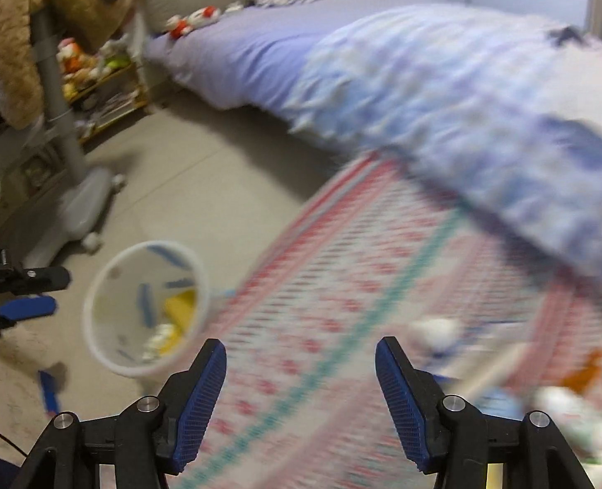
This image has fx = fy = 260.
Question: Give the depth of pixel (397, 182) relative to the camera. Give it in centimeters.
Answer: 36 cm

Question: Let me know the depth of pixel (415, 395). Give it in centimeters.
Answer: 7 cm

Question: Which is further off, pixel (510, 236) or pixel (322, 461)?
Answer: pixel (510, 236)

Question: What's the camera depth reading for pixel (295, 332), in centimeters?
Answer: 26 cm

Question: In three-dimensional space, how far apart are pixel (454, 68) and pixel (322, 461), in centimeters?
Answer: 46 cm

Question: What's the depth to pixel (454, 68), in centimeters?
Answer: 28 cm

